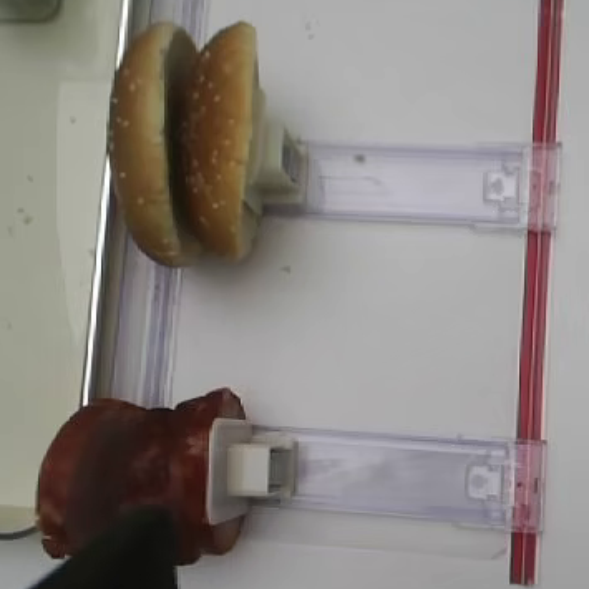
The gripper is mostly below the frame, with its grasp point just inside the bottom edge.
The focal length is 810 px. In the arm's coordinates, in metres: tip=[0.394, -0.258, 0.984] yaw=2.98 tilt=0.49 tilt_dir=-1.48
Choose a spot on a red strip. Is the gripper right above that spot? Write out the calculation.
Red strip: at (548, 55)
Spot straight below the gripper: (457, 476)
Error right in the image ≈ 0.041 m
Error up in the image ≈ 0.185 m
Image right, in the arm's axes = (cos(yaw), sin(yaw)) = (cos(2.98), sin(2.98)) = (-0.987, 0.161)
Image up, in the arm's axes = (-sin(yaw), cos(yaw)) = (-0.161, -0.987)
Move = error right × image right + error up × image up = 0.041 × (-0.987, 0.161) + 0.185 × (-0.161, -0.987) = (-0.070, -0.176) m
Target = tip + move = (0.394, -0.258) + (-0.070, -0.176) = (0.324, -0.434) m
Distance to move = √((-0.070)² + (-0.176)²) = 0.189 m
Lined up (within 0.02 m)? 0.189 ≥ 0.02, so no
